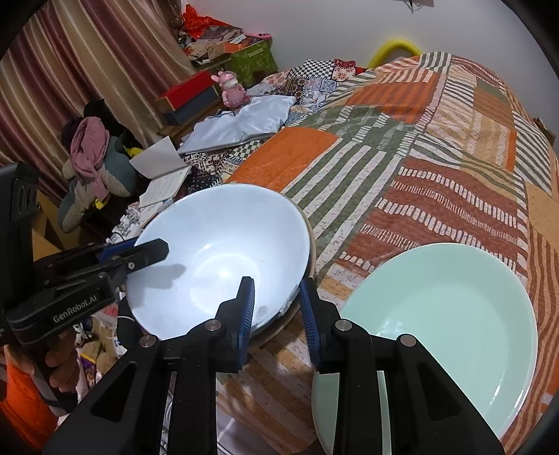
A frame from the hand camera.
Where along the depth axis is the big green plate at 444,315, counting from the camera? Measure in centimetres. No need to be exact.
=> Roughly 11 centimetres from the viewpoint.
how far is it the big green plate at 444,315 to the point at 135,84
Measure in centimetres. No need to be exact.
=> Around 180 centimetres, point to point.
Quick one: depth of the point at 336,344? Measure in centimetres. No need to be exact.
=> 7 centimetres from the camera.
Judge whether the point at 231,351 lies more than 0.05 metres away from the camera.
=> Yes.
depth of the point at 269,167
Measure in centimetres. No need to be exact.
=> Looks like 29 centimetres.
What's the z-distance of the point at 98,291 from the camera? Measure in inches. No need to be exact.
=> Estimated at 4 inches.
